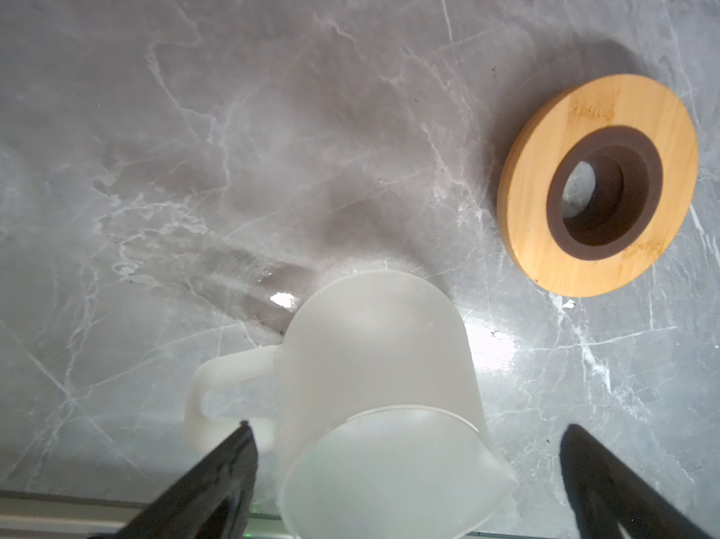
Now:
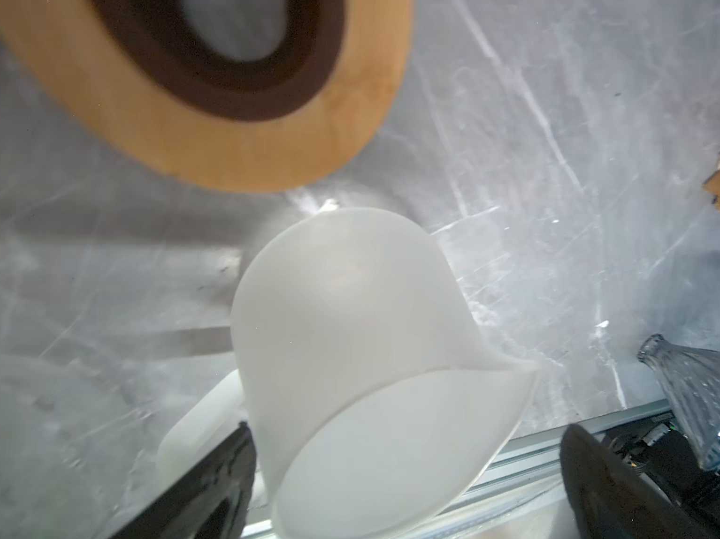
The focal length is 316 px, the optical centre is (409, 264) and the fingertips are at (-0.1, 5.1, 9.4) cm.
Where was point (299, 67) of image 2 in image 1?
[618, 237]
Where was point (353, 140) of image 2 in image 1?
[628, 275]
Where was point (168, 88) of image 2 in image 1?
[558, 240]
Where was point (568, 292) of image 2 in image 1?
[713, 409]
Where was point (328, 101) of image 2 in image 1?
[625, 254]
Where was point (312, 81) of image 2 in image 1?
[622, 244]
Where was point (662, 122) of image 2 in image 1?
out of view
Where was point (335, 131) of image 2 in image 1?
[621, 270]
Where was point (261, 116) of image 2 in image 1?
[589, 257]
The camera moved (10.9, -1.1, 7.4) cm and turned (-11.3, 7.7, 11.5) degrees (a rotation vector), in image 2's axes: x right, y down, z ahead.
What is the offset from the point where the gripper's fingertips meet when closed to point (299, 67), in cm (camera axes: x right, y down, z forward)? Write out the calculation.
Match in image 1: (618, 237)
Lens distortion: small
Corrected for the turn = (618, 237) rotated by (11.3, -7.7, -11.5) degrees = (555, 140)
Disparity in x = 555 - 299 = 256 px
Pixels from centre = 555 - 409 = 146 px
Depth = (focal length · move right - pixels from centre · move ahead) / disparity = (316 · 10.9 - 146 · 7.4) / 256 = (3444.4 - 1080.4) / 256 = 2364 / 256 = 9.2 cm
Right of the camera ≈ -3.2 cm
Down from the camera ≈ -5.4 cm
Offset = (right, down, depth) - fingertips = (-3.2, -5.4, 9.2) - (-0.1, 5.1, 9.4) = (-3.1, -10.5, -0.2) cm
If I closed now, would that point be between the fingertips? no
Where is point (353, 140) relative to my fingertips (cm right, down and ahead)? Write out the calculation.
Match in image 1: (628, 275)
Lens distortion: small
Corrected for the turn = (628, 275) rotated by (11.3, -7.7, -11.5) degrees = (567, 176)
Disparity in x = 567 - 353 = 214 px
Pixels from centre = 567 - 409 = 158 px
Depth = (focal length · move right - pixels from centre · move ahead) / disparity = (316 · 10.9 - 158 · 7.4) / 214 = (3444.4 - 1169.2) / 214 = 2275.2 / 214 = 10.6 cm
Right of the camera ≈ -1.9 cm
Down from the camera ≈ -3.9 cm
Offset = (right, down, depth) - fingertips = (-1.9, -3.9, 10.6) - (-0.1, 5.1, 9.4) = (-1.8, -9.0, 1.2) cm
If I closed now, would that point be between the fingertips? no
